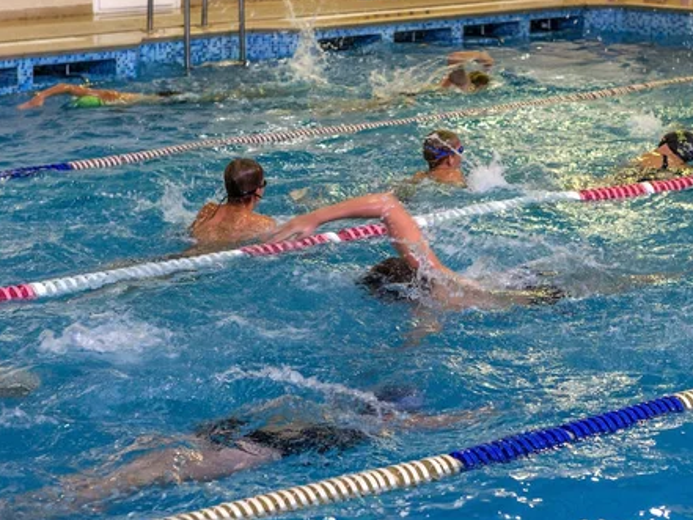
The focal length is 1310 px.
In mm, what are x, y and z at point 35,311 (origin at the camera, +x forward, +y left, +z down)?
(5182, 1222, 204)

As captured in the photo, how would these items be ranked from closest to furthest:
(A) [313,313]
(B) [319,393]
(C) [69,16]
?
(B) [319,393] → (A) [313,313] → (C) [69,16]

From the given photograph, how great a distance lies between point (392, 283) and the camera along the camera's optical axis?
5095 millimetres

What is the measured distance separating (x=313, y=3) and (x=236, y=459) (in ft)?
36.0

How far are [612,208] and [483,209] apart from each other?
691mm

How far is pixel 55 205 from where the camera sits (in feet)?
22.5

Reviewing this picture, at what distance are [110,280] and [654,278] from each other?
89.2 inches

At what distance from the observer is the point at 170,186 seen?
23.4 feet

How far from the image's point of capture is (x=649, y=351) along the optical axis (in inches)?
185

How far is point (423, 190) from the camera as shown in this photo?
679 centimetres

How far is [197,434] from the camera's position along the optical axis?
12.9ft

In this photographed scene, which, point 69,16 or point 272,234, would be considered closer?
point 272,234

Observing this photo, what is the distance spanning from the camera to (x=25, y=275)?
574 centimetres

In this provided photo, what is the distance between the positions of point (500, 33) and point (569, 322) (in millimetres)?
8898

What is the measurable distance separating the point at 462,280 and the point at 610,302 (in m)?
0.60

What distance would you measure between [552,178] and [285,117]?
253 cm

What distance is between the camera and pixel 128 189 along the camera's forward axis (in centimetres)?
713

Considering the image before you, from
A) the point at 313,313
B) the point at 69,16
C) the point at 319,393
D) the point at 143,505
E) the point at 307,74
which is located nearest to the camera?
the point at 143,505

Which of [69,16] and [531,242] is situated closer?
[531,242]

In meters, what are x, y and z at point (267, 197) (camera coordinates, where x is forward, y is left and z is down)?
(7.04, 0.42, -0.34)

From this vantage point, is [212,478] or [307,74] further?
[307,74]

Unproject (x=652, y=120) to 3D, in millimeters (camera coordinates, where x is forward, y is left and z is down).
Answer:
(8664, -2032, -928)

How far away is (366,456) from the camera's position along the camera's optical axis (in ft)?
12.7
